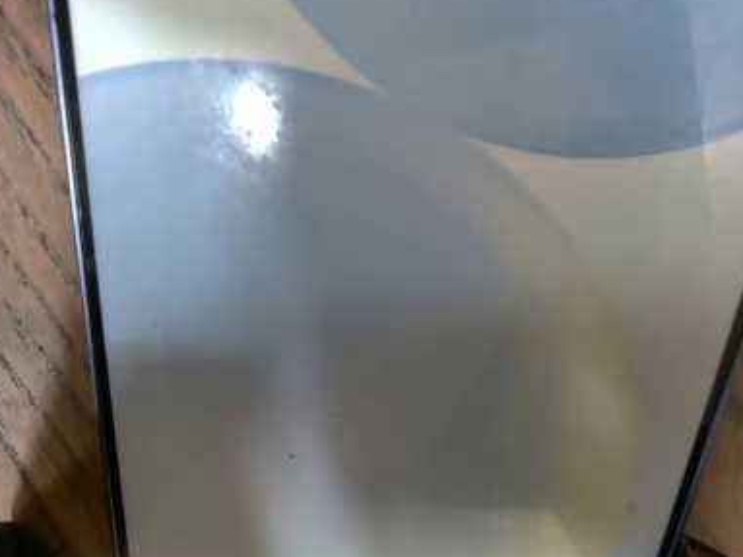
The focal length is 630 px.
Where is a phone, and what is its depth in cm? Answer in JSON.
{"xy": [435, 189], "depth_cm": 7.5}
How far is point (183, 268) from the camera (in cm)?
7.9
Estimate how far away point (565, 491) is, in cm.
9.1
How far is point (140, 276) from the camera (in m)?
0.080
